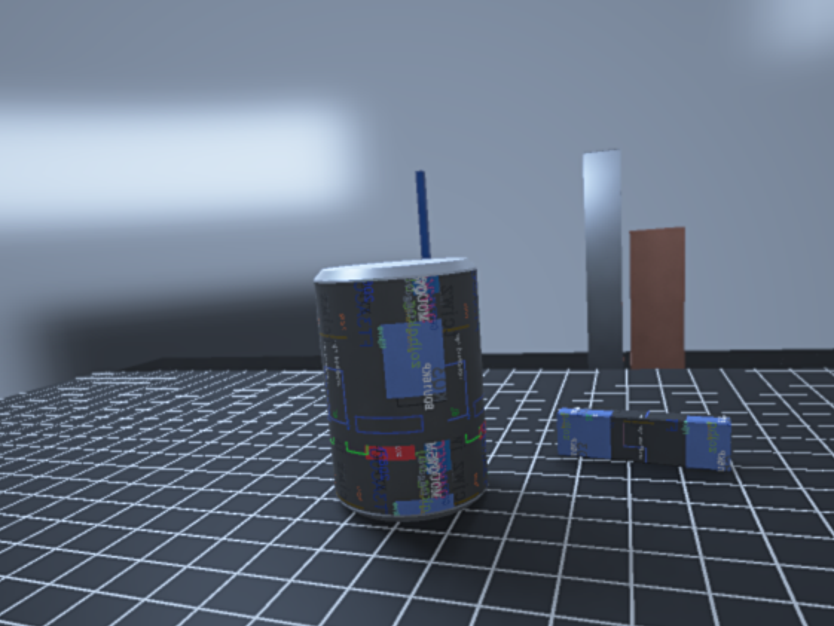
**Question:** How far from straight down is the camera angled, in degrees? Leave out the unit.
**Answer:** 84

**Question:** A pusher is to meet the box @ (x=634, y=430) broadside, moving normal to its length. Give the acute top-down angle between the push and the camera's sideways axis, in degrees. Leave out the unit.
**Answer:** 62

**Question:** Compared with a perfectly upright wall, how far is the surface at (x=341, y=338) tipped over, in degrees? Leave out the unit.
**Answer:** 0

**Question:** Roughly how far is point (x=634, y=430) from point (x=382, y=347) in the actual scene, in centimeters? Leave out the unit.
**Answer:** 14.5

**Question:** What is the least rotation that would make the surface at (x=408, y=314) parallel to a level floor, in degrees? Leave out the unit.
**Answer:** 90

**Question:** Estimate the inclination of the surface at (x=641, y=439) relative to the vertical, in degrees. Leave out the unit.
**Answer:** 0

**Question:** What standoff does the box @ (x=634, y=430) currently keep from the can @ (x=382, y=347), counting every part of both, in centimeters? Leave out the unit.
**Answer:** 5.0

